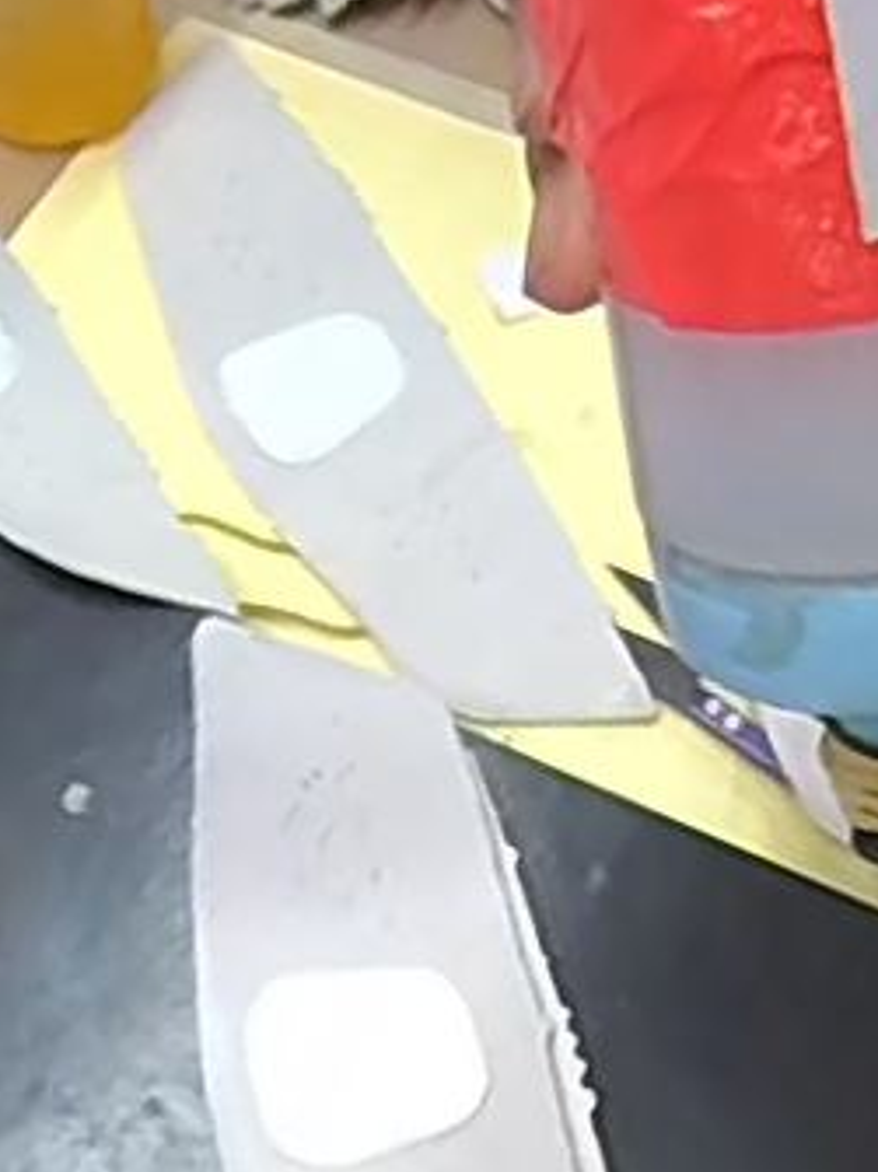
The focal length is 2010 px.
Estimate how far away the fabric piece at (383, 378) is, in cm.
44.4
